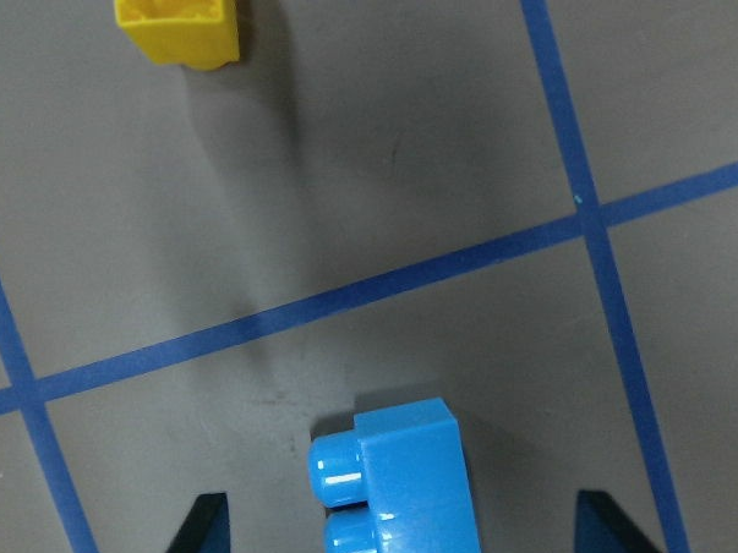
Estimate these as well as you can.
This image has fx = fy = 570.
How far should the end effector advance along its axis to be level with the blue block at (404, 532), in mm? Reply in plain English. Around 46 mm to go.
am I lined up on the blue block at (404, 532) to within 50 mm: yes
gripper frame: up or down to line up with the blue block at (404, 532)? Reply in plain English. Move the gripper down.
